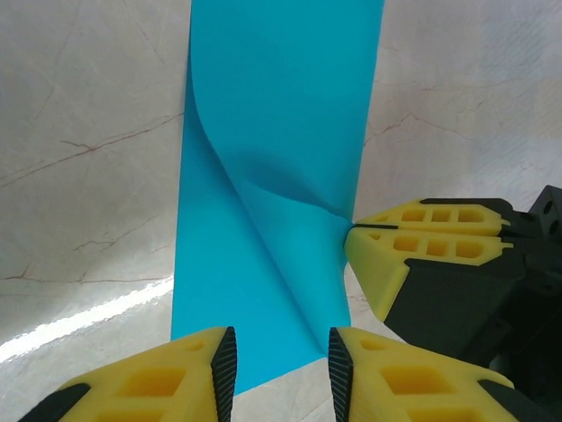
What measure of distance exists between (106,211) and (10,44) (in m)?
0.048

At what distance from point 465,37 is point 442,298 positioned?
18.2 cm

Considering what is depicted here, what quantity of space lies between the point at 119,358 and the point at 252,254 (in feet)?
0.199

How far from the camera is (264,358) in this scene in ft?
0.544

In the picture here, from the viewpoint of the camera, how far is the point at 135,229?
11.4cm

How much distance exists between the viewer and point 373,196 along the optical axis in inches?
7.73

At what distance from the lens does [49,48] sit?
9.0cm

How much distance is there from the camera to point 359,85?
6.69 inches

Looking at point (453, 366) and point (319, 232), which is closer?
point (453, 366)

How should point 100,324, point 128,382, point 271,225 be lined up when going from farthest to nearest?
point 271,225 → point 100,324 → point 128,382

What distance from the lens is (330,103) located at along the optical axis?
0.523ft

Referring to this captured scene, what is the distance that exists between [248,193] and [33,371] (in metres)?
0.088

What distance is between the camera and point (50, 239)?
99 mm

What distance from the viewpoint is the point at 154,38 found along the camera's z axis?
0.106 meters

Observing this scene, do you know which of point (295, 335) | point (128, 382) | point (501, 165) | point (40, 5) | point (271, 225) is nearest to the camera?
point (128, 382)

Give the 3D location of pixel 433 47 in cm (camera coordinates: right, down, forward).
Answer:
(8.9, -9.5, 20.6)

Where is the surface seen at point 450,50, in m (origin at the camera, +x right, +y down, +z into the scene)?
(0.105, -0.100, 0.218)

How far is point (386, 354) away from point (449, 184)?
0.212m

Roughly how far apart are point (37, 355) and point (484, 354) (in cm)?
16.0

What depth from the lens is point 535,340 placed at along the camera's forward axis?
0.133m

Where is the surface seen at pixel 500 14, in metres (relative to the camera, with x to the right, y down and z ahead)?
(0.159, -0.142, 0.255)

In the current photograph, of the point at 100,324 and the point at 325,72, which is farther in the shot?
the point at 325,72

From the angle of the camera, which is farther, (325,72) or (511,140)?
(511,140)
